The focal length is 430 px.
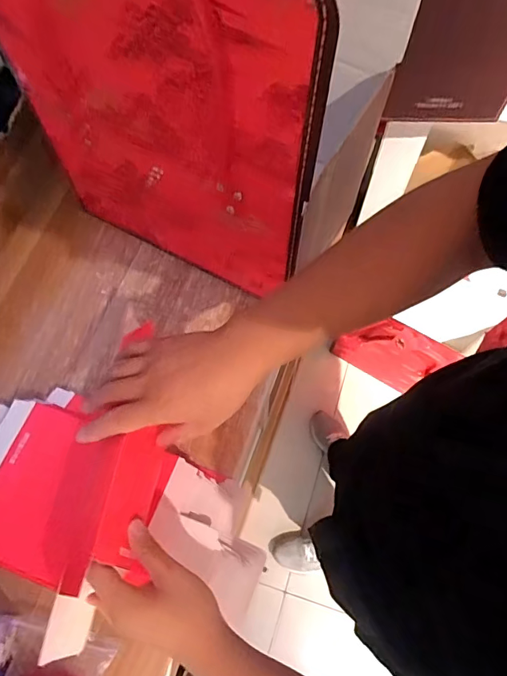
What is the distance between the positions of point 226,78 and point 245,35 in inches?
1.44

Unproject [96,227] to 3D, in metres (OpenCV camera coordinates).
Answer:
(-0.233, -0.146, 0.656)

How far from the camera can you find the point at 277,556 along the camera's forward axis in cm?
111.1

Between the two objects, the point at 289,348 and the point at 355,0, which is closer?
the point at 289,348

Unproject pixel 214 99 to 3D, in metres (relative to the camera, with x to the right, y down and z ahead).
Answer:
(-0.033, -0.181, 0.380)

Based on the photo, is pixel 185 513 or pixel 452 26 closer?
pixel 185 513

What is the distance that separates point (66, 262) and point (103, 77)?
0.272 m

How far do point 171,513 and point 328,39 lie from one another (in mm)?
437

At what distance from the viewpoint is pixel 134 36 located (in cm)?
37.5

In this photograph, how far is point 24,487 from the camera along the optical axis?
45.6 cm

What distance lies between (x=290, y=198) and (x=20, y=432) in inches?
15.55

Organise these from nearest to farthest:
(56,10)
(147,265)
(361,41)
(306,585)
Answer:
(56,10) → (361,41) → (147,265) → (306,585)

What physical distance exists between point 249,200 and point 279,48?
5.70 inches

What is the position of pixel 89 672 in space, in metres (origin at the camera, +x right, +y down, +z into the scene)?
(-0.175, 0.359, 0.394)

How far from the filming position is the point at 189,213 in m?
0.519

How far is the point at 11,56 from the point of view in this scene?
1.550 ft

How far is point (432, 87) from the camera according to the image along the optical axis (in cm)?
70.5

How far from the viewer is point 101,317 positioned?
1.961 feet

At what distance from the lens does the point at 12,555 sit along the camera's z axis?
41.6 centimetres

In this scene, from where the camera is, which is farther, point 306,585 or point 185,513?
point 306,585

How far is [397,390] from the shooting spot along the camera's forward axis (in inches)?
55.35

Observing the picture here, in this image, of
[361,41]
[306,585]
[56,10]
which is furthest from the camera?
[306,585]

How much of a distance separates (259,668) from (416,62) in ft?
2.481
